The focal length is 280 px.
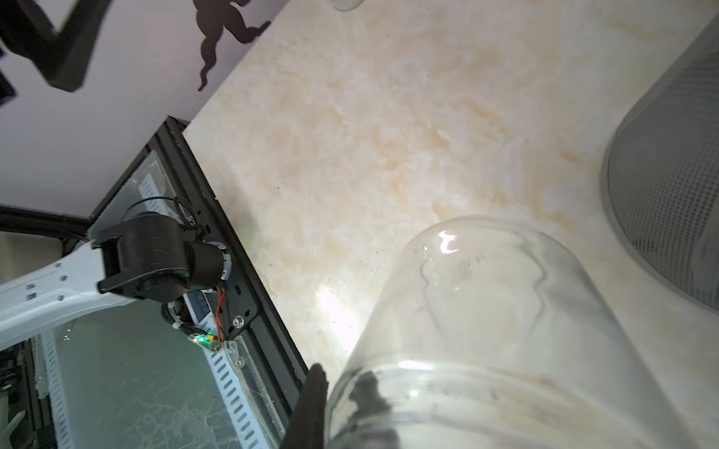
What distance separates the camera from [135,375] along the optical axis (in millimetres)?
430

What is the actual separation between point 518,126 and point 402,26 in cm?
19.9

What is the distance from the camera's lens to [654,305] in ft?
0.825

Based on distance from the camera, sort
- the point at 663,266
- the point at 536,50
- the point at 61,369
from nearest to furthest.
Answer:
1. the point at 663,266
2. the point at 536,50
3. the point at 61,369

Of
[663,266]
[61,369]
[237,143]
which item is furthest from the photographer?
[61,369]

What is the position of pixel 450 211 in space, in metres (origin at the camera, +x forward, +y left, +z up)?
(0.316, -0.100, 0.014)

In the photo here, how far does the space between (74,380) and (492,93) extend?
80.8cm

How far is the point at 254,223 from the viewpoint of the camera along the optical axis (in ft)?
1.323

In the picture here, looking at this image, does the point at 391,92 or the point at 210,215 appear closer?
the point at 391,92

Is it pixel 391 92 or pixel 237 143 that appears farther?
pixel 237 143

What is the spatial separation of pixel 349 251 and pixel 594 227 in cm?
24.7

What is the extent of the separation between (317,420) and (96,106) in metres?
0.612

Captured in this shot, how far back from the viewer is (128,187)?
0.516m

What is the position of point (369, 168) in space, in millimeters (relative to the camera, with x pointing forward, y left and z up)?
(356, -11, 68)

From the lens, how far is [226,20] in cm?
46.6

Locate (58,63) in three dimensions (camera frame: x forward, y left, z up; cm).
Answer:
(13.2, 15.6, 7.8)

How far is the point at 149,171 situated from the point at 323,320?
44.2 centimetres

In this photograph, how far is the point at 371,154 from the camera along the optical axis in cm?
35.8

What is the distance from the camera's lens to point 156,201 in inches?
18.92

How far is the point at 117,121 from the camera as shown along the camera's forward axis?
46.8 cm

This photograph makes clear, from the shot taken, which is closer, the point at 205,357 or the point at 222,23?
the point at 205,357

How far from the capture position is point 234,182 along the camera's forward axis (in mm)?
429

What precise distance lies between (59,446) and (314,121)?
700 millimetres
